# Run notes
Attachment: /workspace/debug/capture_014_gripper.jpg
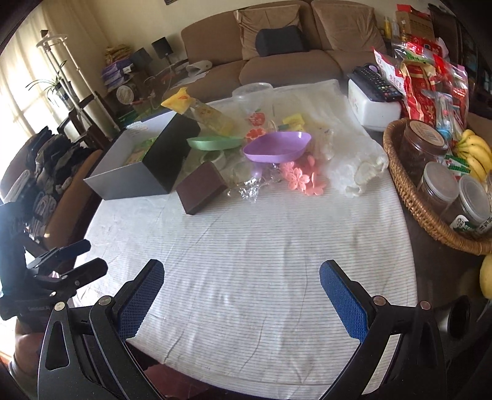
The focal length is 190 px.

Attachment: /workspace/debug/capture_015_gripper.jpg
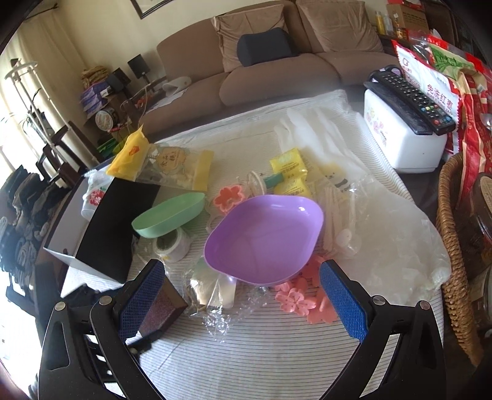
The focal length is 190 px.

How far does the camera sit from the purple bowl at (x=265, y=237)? 23.5 centimetres.
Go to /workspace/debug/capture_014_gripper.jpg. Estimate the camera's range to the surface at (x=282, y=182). 35.8 centimetres.
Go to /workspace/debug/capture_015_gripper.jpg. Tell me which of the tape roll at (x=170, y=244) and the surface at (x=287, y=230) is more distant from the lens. The tape roll at (x=170, y=244).
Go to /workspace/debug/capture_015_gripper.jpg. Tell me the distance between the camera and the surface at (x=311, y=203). 21.3 centimetres.
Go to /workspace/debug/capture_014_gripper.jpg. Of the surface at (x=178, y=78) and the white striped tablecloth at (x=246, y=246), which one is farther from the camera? The surface at (x=178, y=78).
